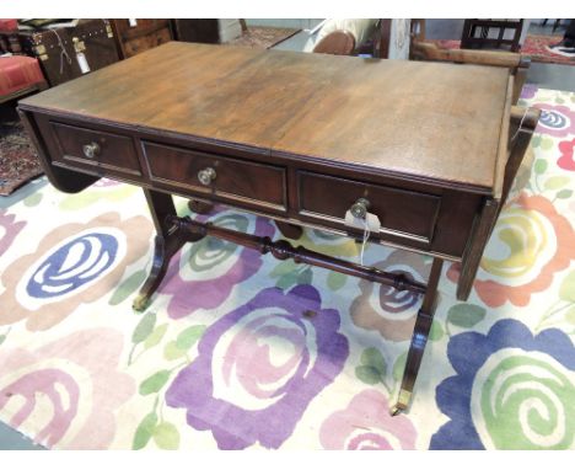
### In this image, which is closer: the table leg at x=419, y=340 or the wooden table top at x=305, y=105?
the wooden table top

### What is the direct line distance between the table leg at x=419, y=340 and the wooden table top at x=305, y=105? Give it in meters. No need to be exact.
0.58 m

